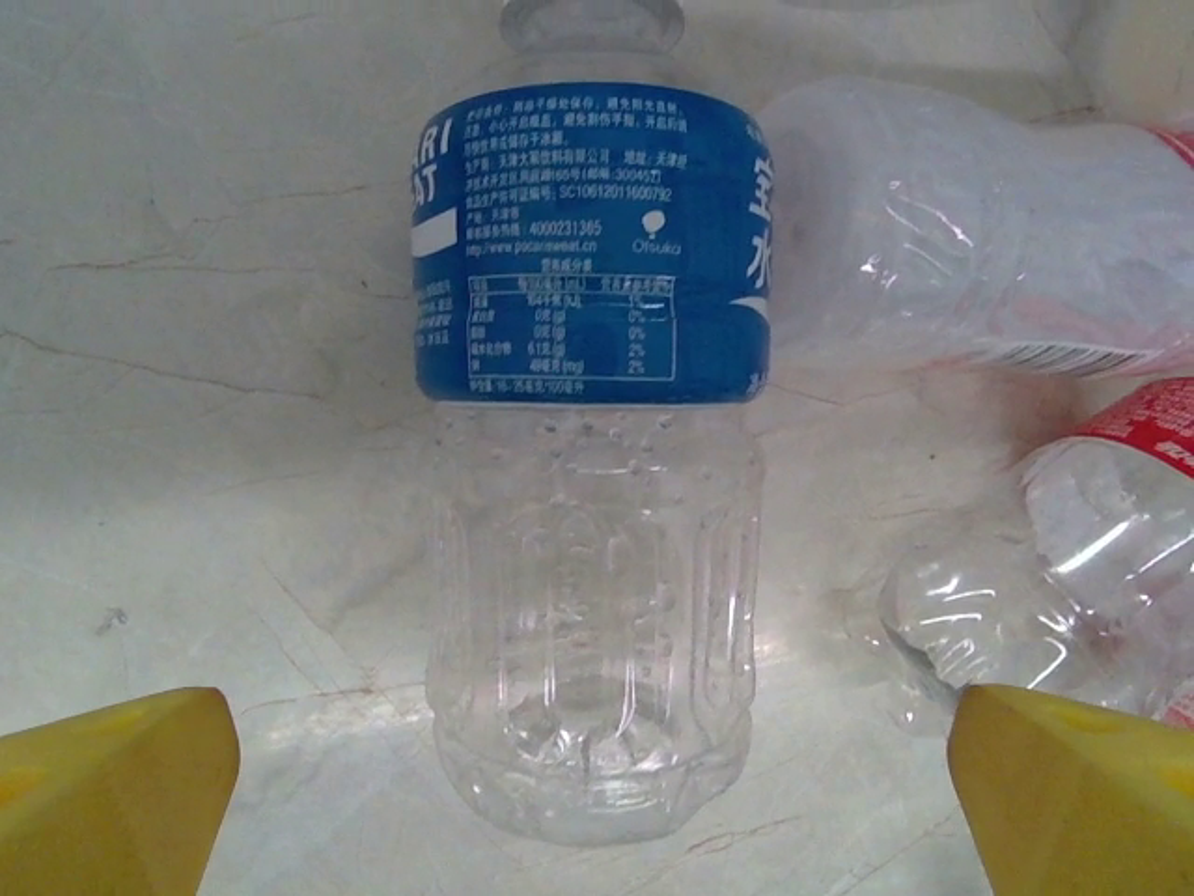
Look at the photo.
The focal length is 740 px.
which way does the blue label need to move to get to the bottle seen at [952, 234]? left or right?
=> right
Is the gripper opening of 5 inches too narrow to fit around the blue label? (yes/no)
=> no
